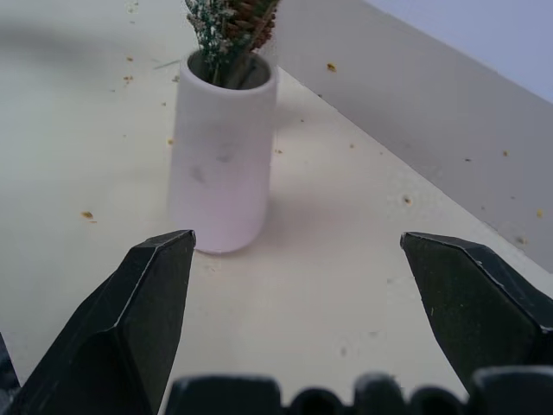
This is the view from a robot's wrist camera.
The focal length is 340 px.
Pixel (271, 65) is at a depth of 20.6 centimetres.
Checking pixel (140, 401) against pixel (229, 65), the farther from the camera turns out to be pixel (229, 65).
The image puts pixel (467, 340) at a depth of 7.4 centimetres.
Of pixel (485, 357) and pixel (174, 176), the more remote from the camera is pixel (174, 176).
